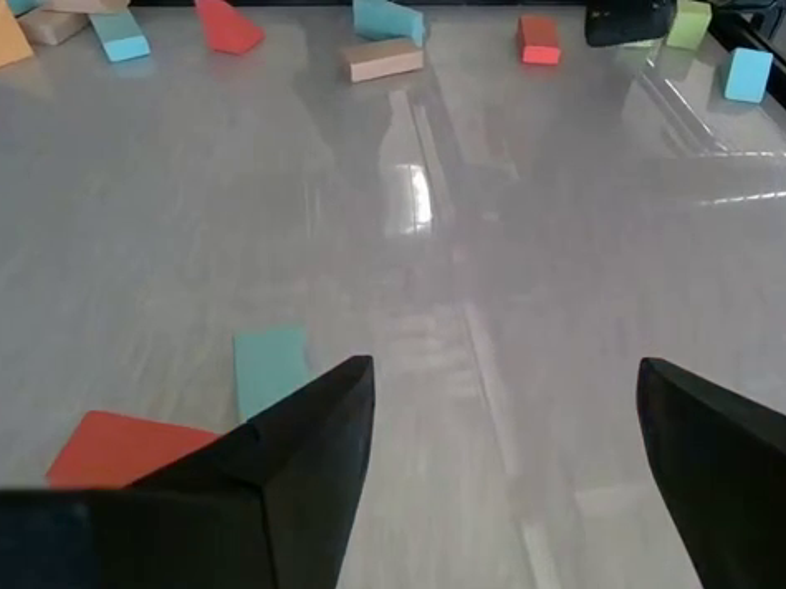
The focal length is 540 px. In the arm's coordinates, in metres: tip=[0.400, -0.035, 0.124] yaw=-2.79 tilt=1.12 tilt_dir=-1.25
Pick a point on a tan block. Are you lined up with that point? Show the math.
Tan block: at (379, 58)
Going straight down, the gripper lands at: (460, 577)
Error right in the image ≈ -0.060 m
Error up in the image ≈ 0.356 m
Image right, in the arm's axes = (cos(yaw), sin(yaw)) = (cos(-2.79), sin(-2.79)) = (-0.939, -0.344)
Image up, in the arm's axes = (-sin(yaw), cos(yaw)) = (0.344, -0.939)
Move = error right × image right + error up × image up = -0.060 × (-0.939, -0.344) + 0.356 × (0.344, -0.939) = (0.179, -0.314) m
Goal = tip + move = (0.400, -0.035) + (0.179, -0.314) = (0.579, -0.349) m
Length of the move = √(0.179² + (-0.314)²) = 0.361 m
Lined up (within 0.02 m)? 0.361 ≥ 0.02, so no
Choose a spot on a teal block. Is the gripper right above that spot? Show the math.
Teal block: at (273, 373)
Going straight down, the gripper lands at: (460, 577)
Error right in the image ≈ -0.082 m
Error up in the image ≈ 0.076 m
Image right, in the arm's axes = (cos(yaw), sin(yaw)) = (cos(-2.79), sin(-2.79)) = (-0.939, -0.344)
Image up, in the arm's axes = (-sin(yaw), cos(yaw)) = (0.344, -0.939)
Move = error right × image right + error up × image up = -0.082 × (-0.939, -0.344) + 0.076 × (0.344, -0.939) = (0.103, -0.043) m
Goal = tip + move = (0.400, -0.035) + (0.103, -0.043) = (0.503, -0.078) m
Length of the move = √(0.103² + (-0.043)²) = 0.112 m
Lined up (within 0.02 m)? 0.112 ≥ 0.02, so no
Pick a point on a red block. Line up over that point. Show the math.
Red block: at (118, 447)
Going straight down, the gripper lands at: (460, 577)
Error right in the image ≈ -0.135 m
Error up in the image ≈ 0.039 m
Image right, in the arm's axes = (cos(yaw), sin(yaw)) = (cos(-2.79), sin(-2.79)) = (-0.939, -0.344)
Image up, in the arm's axes = (-sin(yaw), cos(yaw)) = (0.344, -0.939)
Move = error right × image right + error up × image up = -0.135 × (-0.939, -0.344) + 0.039 × (0.344, -0.939) = (0.140, 0.010) m
Goal = tip + move = (0.400, -0.035) + (0.140, 0.010) = (0.540, -0.025) m
Length of the move = √(0.140² + 0.010²) = 0.140 m
Already lined up (within 0.02 m)? 0.140 ≥ 0.02, so no
